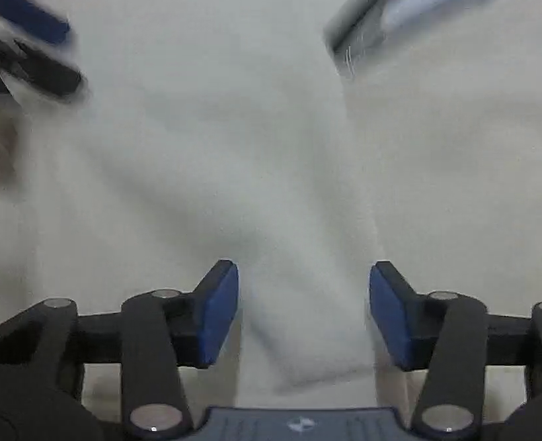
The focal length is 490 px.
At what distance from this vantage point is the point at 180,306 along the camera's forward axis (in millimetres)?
100

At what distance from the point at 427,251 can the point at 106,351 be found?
0.487ft

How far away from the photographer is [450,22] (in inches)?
11.35

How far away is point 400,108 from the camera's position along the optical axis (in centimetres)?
24.9

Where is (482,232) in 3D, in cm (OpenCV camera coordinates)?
(9.3, 0.6, 20.4)

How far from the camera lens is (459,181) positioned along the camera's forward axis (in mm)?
222

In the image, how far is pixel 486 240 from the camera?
202mm

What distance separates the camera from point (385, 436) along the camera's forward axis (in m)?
0.059

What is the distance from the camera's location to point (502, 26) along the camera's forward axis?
28.7cm

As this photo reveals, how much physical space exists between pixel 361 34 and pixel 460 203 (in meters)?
0.125

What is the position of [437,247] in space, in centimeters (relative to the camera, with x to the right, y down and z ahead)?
(7.1, 1.3, 20.2)

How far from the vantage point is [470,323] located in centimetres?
8.6

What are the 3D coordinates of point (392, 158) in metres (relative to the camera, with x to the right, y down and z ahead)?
(0.058, -0.029, 0.231)

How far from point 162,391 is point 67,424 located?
0.051 feet

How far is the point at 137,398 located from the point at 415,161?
0.193 m

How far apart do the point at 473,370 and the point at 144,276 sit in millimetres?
135

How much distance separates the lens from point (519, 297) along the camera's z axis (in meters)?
0.182
